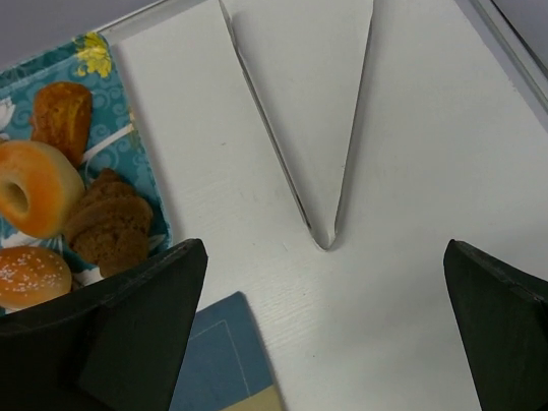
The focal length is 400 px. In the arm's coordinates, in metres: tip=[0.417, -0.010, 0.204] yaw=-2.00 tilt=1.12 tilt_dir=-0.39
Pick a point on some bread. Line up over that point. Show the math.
Bread: pixel (42, 184)
Where the gripper would land: (346, 277)
Error right in the picture ≈ -0.250 m
Error up in the picture ≈ 0.075 m
Picture right, in the arm's axes = (cos(yaw), sin(yaw)) = (cos(-2.00), sin(-2.00)) = (-0.416, -0.909)
Picture up, in the arm's axes = (-sin(yaw), cos(yaw)) = (0.909, -0.416)
Move = error right * picture right + error up * picture up = -0.250 * (-0.416, -0.909) + 0.075 * (0.909, -0.416) = (0.172, 0.196) m
Goal = tip + move = (0.417, -0.010) + (0.172, 0.196) = (0.589, 0.186) m
Length of the move = sqrt(0.172^2 + 0.196^2) = 0.261 m
Lined up before the move (within 0.02 m)? 0.261 >= 0.02, so no
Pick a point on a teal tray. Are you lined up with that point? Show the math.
Teal tray: pixel (82, 61)
Where the gripper would land: (346, 277)
Error right in the picture ≈ -0.276 m
Error up in the picture ≈ 0.228 m
Picture right, in the arm's axes = (cos(yaw), sin(yaw)) = (cos(-2.00), sin(-2.00)) = (-0.416, -0.909)
Picture up, in the arm's axes = (-sin(yaw), cos(yaw)) = (0.909, -0.416)
Move = error right * picture right + error up * picture up = -0.276 * (-0.416, -0.909) + 0.228 * (0.909, -0.416) = (0.322, 0.156) m
Goal = tip + move = (0.417, -0.010) + (0.322, 0.156) = (0.739, 0.146) m
Length of the move = sqrt(0.322^2 + 0.156^2) = 0.358 m
Lined up (within 0.02 m)? 0.358 >= 0.02, so no
